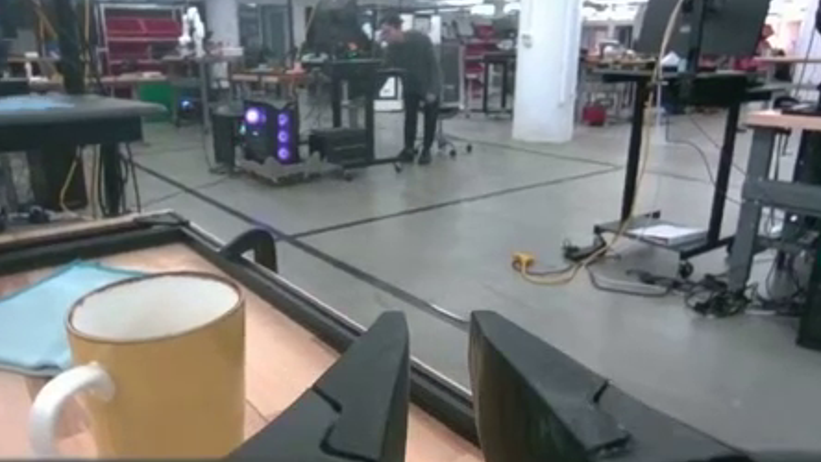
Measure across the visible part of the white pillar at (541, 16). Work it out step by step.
Physical span ≈ 50.5 cm
Opposite edges: (519, 15), (580, 19)
Span in pixels = √((580 − 519)² + (19 − 15)²) = 61 px
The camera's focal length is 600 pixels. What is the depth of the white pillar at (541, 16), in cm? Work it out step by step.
Depth = focal length × physical span / span in pixels = 600 × 50.5 / 61 = 496.7 cm
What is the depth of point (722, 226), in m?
3.265
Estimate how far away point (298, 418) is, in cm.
6.6
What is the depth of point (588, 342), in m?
2.298
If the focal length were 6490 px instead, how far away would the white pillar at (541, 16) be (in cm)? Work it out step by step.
Depth = focal length × physical span / span in pixels = 6490 × 50.5 / 61 = 5372.9 cm
